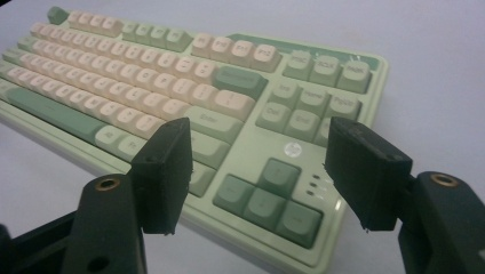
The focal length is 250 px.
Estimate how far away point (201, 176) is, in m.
0.143
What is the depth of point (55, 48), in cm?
24.7
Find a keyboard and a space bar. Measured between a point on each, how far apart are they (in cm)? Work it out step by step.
Keyboard: pixel (106, 75), depth ≈ 21.5 cm
Space bar: pixel (57, 114), depth ≈ 19.2 cm
Offset across the image ≈ 4.4 cm
Depth offset = 21.5 - 19.2 = 2.3 cm
Distance = sqrt(offset across the image^2 + depth offset^2) = sqrt(4.4^2 + 2.3^2) = 5.0 cm
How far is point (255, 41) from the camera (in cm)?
20.4
